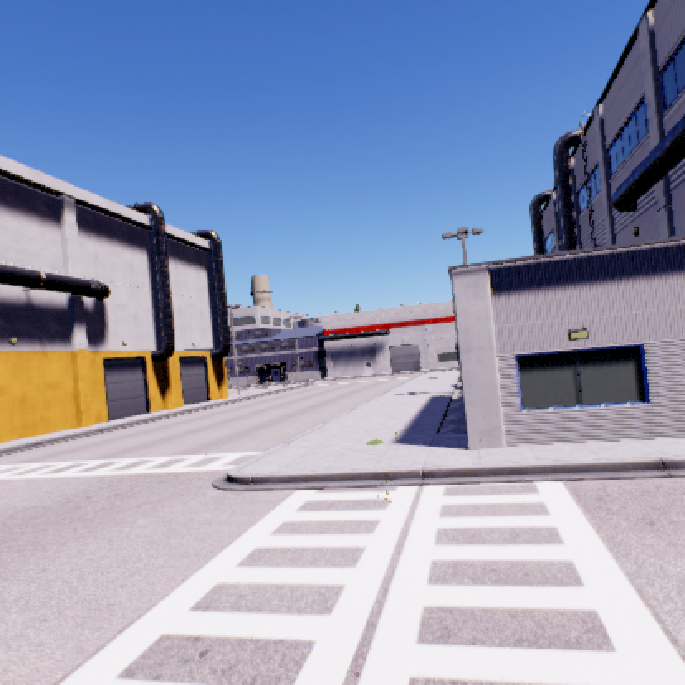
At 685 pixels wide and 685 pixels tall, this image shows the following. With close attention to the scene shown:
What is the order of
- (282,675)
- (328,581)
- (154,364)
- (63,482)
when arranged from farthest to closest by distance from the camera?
1. (154,364)
2. (63,482)
3. (328,581)
4. (282,675)

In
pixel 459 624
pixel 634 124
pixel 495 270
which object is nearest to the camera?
pixel 459 624

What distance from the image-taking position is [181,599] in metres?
6.93

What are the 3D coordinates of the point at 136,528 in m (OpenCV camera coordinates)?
(-4.14, 3.75, 10.46)

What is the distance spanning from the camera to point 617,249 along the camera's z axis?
13.7 metres

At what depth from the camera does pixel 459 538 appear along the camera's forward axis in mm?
8319

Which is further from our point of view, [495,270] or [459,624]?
[495,270]

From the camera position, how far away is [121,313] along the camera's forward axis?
3927 centimetres

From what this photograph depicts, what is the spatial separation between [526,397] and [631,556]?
7386 mm

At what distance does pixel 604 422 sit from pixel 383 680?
36.0 ft

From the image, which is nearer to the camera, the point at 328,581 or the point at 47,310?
the point at 328,581

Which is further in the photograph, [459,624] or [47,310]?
[47,310]

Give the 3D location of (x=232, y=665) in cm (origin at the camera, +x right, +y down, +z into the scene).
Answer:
(-111, 328, 525)

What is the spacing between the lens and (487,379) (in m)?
14.2

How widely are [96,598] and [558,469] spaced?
925 centimetres

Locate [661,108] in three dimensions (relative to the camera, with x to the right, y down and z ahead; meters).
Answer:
(12.10, -8.86, 20.56)

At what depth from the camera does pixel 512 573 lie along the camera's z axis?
6869 mm

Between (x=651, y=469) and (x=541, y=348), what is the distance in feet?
13.2

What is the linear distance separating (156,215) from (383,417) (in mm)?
28333

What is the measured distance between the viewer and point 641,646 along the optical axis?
16.4 feet

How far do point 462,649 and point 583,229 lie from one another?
3498 cm

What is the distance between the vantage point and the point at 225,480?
45.9ft

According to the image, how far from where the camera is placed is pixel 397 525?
30.3 feet
